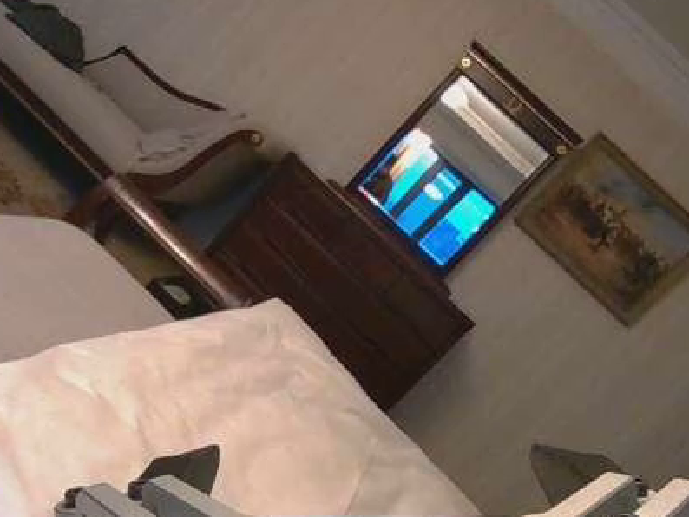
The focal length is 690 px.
Straight-line distance, the surface at (564, 276) to the surface at (374, 184): 1.08 m.
Measured point to point, the dresser near (337, 276) and the surface at (276, 193) are 0.47 m apart.
The depth at the surface at (408, 327) is 3.09 m.
The 3D distance between the surface at (353, 153) and the surface at (408, 327) comes to 1.03 m.
